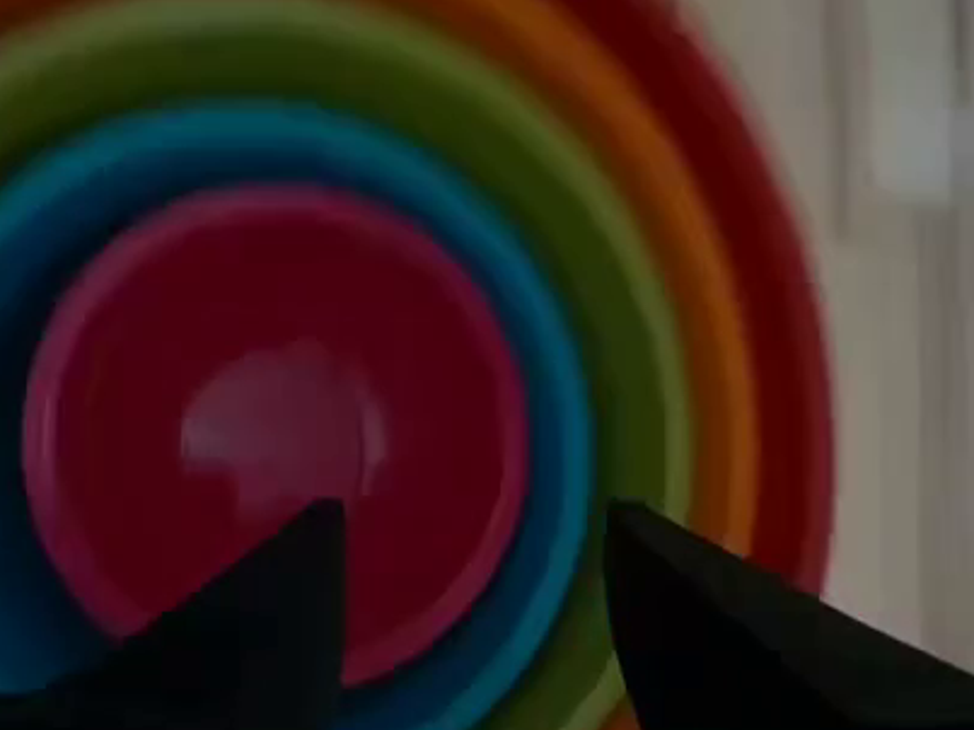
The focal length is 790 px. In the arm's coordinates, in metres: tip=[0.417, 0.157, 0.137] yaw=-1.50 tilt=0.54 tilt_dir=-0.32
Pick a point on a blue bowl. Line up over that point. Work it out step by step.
Blue bowl: at (3, 632)
Where the gripper would land: (326, 511)
Gap right in the image ~ -0.079 m
Gap up in the image ~ -0.025 m
Image right, in the arm's axes = (cos(yaw), sin(yaw)) = (cos(-1.50), sin(-1.50)) = (0.071, -0.997)
Image up, in the arm's axes = (-sin(yaw), cos(yaw)) = (0.997, 0.071)
Move = gap right * image right + gap up * image up = -0.079 * (0.071, -0.997) + (-0.025) * (0.997, 0.071) = (-0.031, 0.077) m
Target = tip + move = (0.417, 0.157) + (-0.031, 0.077) = (0.386, 0.234) m
Length of the move = sqrt((-0.031)**2 + 0.077**2) = 0.083 m
Lined up before moving (within 0.02 m)? 0.083 >= 0.02, so no
